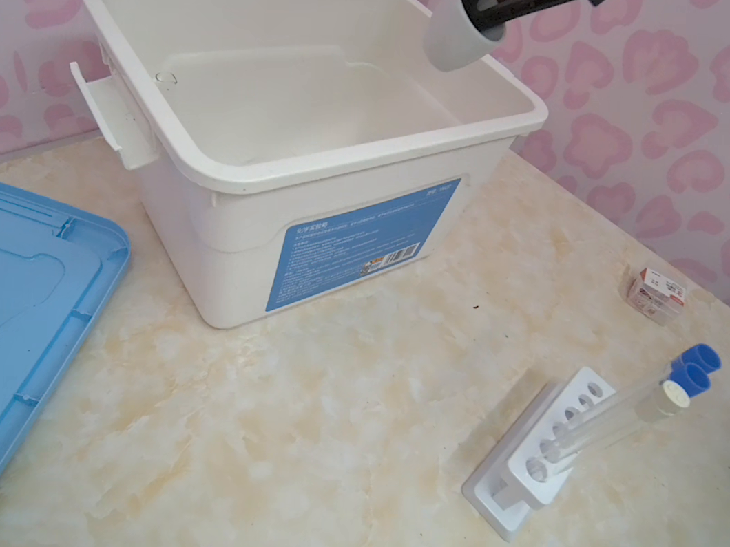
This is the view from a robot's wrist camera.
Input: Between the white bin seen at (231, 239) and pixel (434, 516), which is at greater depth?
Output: That's pixel (434, 516).
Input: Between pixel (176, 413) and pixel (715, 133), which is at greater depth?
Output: It would be pixel (715, 133).
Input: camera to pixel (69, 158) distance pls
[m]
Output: Depth: 0.461 m.
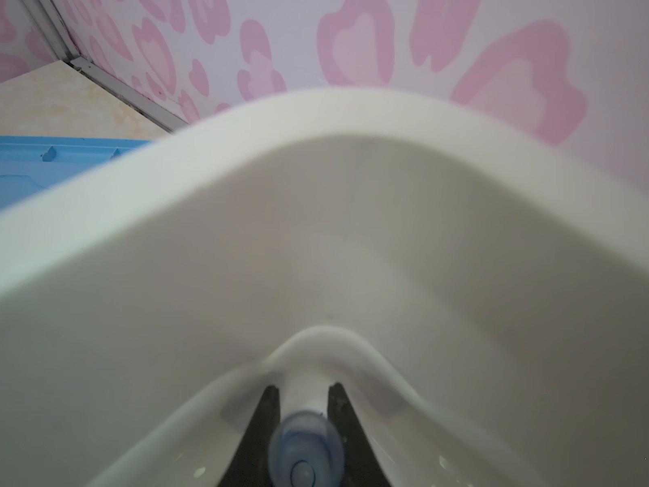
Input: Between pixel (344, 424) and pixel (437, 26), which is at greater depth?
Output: That's pixel (437, 26).
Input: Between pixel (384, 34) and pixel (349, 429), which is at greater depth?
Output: It would be pixel (384, 34).
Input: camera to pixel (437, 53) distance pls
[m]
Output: Depth: 0.148 m.
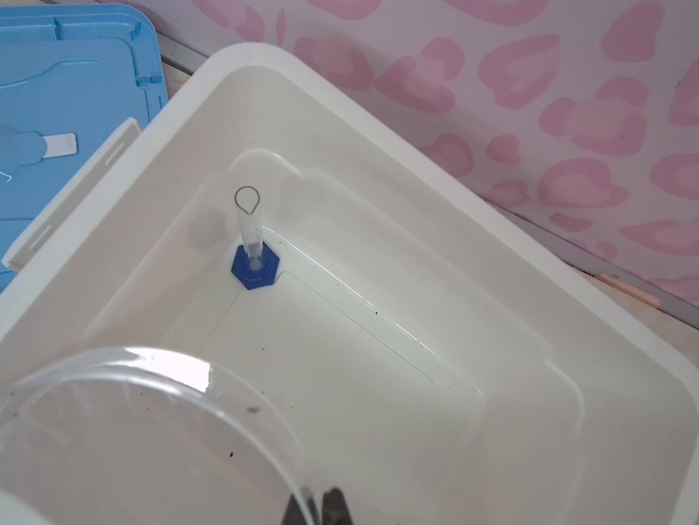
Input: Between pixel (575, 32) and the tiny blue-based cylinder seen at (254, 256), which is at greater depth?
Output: That's the tiny blue-based cylinder seen at (254, 256).
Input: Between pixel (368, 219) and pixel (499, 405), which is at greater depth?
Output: It would be pixel (499, 405).
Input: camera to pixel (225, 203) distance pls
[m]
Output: Depth: 0.280 m.
